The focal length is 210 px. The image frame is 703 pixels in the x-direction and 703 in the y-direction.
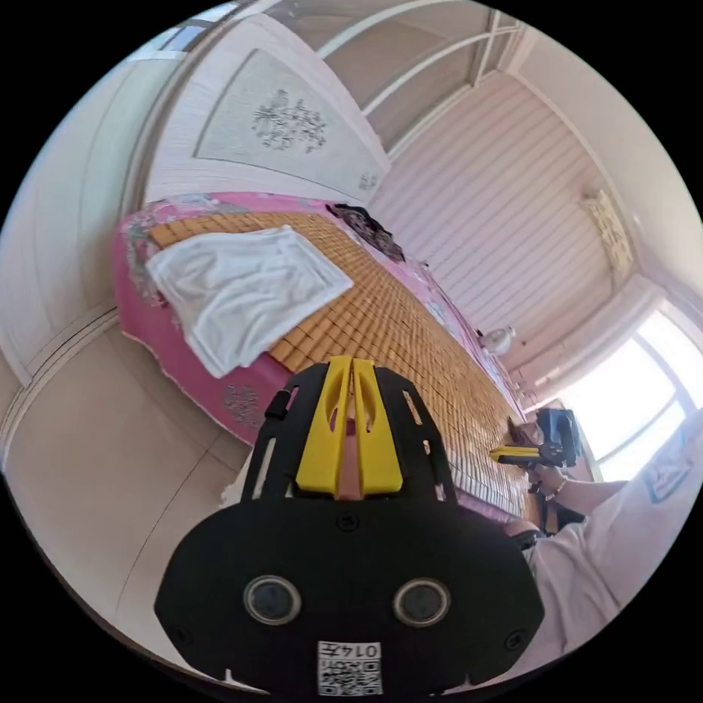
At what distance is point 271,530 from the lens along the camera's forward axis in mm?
41

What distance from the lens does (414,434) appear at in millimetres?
74

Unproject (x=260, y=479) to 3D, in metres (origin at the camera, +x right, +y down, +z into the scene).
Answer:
(-0.031, 0.043, 0.059)

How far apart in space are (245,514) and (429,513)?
51 mm

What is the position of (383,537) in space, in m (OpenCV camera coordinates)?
(0.008, 0.047, 0.040)

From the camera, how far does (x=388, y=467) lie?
64mm

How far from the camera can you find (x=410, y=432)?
75 millimetres

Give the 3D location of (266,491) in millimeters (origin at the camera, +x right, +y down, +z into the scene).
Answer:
(-27, 44, 55)

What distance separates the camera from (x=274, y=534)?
40 millimetres

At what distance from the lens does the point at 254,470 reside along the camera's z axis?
0.201 ft

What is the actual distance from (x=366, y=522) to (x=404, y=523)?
1.0 centimetres

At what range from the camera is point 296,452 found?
6.8 centimetres

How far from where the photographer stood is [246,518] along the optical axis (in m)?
0.043

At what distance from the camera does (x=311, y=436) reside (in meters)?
0.074
